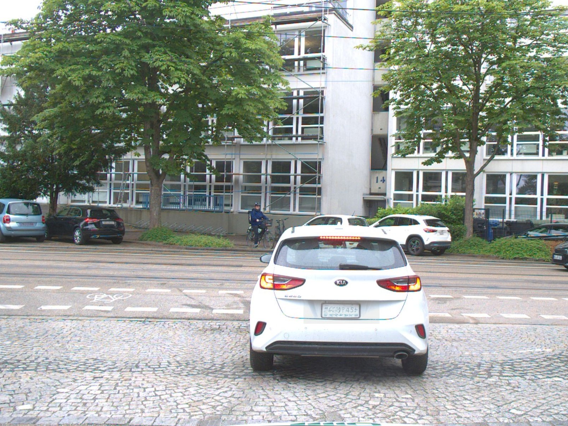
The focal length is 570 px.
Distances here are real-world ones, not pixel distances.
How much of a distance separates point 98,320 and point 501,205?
31515 millimetres

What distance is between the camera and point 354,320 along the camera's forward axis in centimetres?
521

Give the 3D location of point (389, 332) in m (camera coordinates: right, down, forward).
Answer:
(0.95, 1.03, 5.15)

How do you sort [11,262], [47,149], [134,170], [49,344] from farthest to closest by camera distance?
[134,170], [47,149], [11,262], [49,344]

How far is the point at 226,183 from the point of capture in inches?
1329

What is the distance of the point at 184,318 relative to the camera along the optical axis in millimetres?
9134

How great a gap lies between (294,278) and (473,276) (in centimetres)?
1082

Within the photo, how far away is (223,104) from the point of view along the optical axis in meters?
24.0

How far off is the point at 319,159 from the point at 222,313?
22.6 meters

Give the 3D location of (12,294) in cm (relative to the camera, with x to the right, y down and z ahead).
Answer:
(-494, 141, 1062)

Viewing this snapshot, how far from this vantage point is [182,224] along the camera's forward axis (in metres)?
32.8

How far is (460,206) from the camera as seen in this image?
99.1 ft

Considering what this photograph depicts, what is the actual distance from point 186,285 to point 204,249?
31.3 feet

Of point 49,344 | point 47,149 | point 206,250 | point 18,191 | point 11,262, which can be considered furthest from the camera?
point 18,191

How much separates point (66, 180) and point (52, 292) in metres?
18.2

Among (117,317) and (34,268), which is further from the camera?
(34,268)

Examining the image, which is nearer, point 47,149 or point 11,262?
point 11,262

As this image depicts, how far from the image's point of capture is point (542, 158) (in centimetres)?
3441

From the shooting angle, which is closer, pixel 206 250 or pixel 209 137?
pixel 206 250

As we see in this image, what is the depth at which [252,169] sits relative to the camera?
3473 centimetres

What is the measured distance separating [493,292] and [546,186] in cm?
2531

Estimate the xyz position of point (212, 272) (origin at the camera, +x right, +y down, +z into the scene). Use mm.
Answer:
(-1741, 1388, 14092)

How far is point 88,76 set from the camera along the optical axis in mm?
20249
